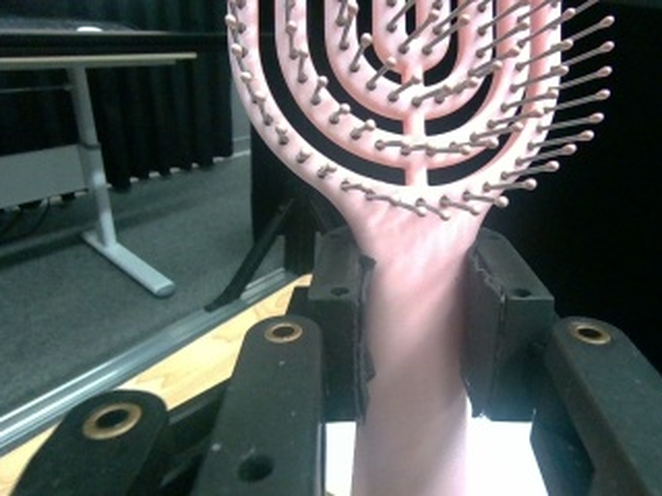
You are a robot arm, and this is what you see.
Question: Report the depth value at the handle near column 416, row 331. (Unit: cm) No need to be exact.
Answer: Roughly 9cm from the viewpoint.

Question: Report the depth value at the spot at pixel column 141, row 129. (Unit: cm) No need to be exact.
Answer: Roughly 210cm from the viewpoint.

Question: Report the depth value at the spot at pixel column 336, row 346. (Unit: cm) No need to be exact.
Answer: Roughly 7cm from the viewpoint.

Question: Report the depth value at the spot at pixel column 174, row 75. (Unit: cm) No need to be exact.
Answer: Roughly 211cm from the viewpoint.

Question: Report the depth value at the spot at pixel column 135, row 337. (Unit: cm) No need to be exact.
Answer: Roughly 132cm from the viewpoint.

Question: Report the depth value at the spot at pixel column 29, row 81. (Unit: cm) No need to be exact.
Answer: Roughly 152cm from the viewpoint.

